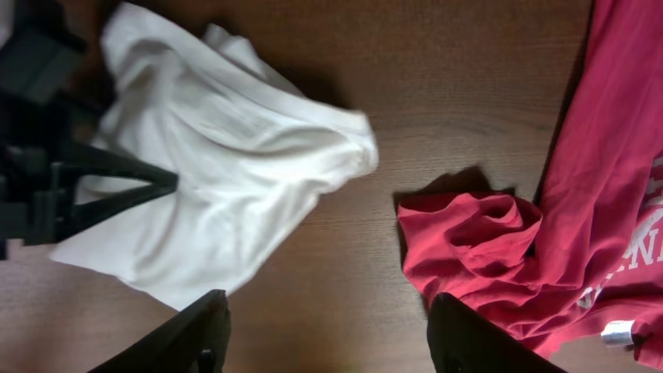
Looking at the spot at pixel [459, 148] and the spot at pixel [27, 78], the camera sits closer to the spot at pixel [27, 78].
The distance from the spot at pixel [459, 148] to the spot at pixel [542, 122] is 7.3 cm.
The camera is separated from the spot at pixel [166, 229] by 24.6 cm.
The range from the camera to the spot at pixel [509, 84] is 26.9 cm.
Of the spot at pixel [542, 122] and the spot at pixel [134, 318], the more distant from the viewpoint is the spot at pixel [134, 318].
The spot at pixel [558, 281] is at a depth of 31.6 cm.
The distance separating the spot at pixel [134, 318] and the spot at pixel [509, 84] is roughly 40.6 cm.
